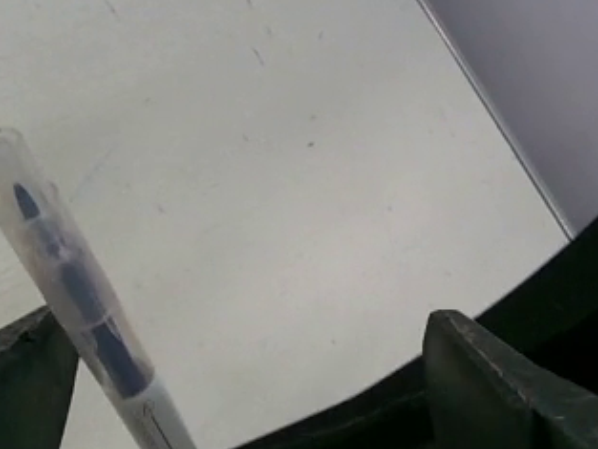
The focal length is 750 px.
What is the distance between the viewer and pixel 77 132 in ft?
1.36

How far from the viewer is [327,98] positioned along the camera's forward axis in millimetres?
535

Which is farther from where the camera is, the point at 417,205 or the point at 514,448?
the point at 417,205

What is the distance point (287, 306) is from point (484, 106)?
29.3cm

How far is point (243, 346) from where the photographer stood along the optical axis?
1.419ft

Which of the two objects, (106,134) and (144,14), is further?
(144,14)

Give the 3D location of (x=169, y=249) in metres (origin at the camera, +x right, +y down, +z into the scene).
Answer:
(-0.074, 0.014, 0.425)

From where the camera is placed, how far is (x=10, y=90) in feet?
1.31

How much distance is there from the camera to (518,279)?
59.5 centimetres

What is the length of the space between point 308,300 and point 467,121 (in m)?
0.24

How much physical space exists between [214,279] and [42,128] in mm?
127

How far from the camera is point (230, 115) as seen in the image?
0.48m

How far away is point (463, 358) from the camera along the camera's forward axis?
0.12 m

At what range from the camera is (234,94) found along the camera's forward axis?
0.49 metres

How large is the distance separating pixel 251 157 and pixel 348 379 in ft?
0.50

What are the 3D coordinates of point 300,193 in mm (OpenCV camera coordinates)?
(1, -20, 493)

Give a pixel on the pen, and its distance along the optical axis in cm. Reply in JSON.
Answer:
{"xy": [88, 348], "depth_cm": 13.7}
